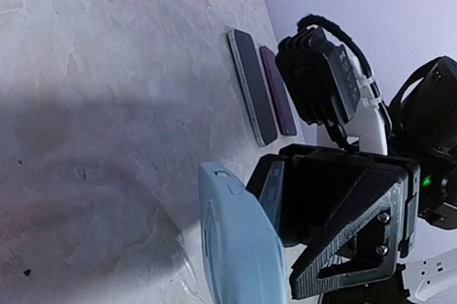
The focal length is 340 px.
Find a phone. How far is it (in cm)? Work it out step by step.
Location: (242, 43)
Endpoints: (238, 30), (269, 144)
Span in pixels = √((269 - 238)² + (144 - 30)²) = 118 px
True span ≈ 14.5 cm
Distance from the camera = focal length × true span / span in pixels = 340 × 14.5 / 118 = 41.8 cm
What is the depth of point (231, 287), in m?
0.067
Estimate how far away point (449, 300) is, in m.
0.703
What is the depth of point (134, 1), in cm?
22.2
